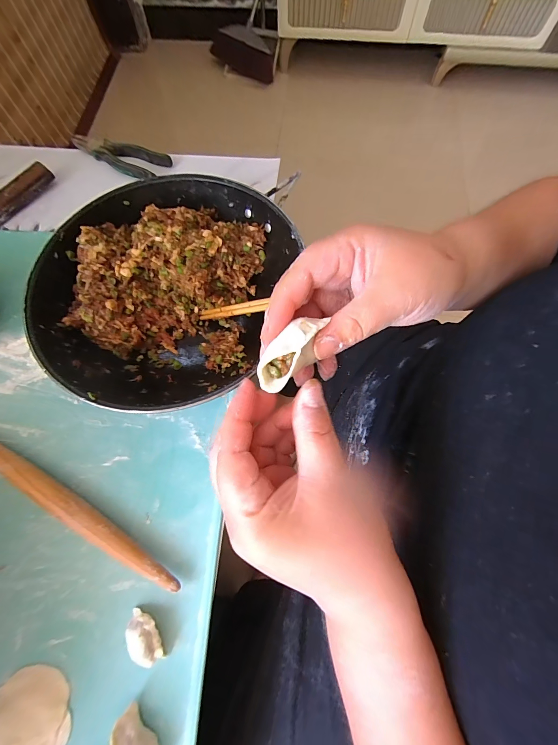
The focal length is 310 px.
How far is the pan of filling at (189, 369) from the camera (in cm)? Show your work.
Edges: (37, 257), (297, 255)
Real size: about 32.8 cm
Size in pixels = sqrt((297 - 37)^2 + (257 - 255)^2) = 260 px
Distance = focal length * real size / size in pixels = 310 * 32.8 / 260 = 39.1 cm
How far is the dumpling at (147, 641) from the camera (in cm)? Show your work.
Edges: (135, 607), (149, 668)
Real size: about 6.0 cm
Size in pixels = sqrt((149 - 135)^2 + (668 - 607)^2) = 63 px
Distance = focal length * real size / size in pixels = 310 * 6.0 / 63 = 29.5 cm
